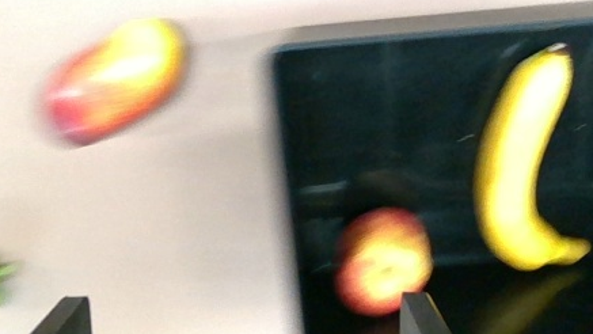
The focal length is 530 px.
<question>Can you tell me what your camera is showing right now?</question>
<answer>A banana and a round red and yellow fruit are in a dark tray, with a red and yellow mango-like fruit on the pale surface beside it.</answer>
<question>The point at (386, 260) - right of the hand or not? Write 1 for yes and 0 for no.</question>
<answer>1</answer>
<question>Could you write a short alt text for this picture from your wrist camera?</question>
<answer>Colourful fruit in and beside a dark tray on a pale surface.</answer>
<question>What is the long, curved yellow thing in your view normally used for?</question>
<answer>Eating, often as a snack</answer>
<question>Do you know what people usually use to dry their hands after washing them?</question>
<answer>A towel</answer>
